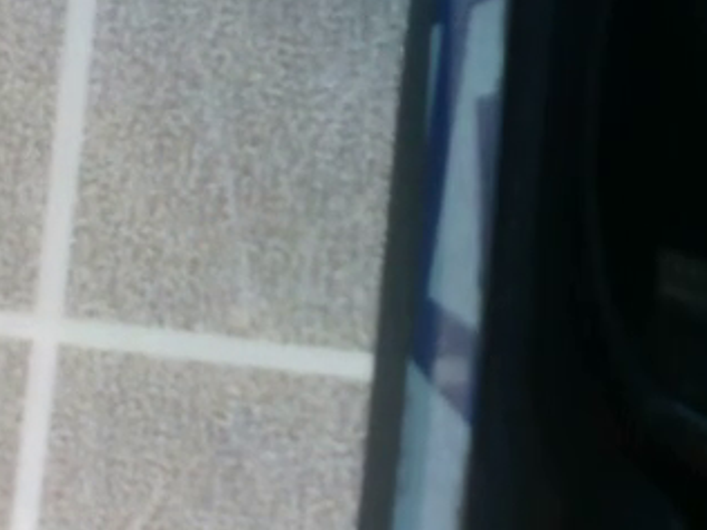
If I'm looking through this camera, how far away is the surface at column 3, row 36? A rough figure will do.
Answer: 137mm
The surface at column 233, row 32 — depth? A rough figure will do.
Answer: 138mm
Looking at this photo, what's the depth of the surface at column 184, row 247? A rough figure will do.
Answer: 140mm
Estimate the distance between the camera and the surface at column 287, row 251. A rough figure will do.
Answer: 141mm
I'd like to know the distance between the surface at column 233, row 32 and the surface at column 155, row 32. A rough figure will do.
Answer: 8mm
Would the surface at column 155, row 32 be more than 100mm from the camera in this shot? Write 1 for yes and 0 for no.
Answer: 1
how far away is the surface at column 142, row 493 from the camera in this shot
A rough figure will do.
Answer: 141mm
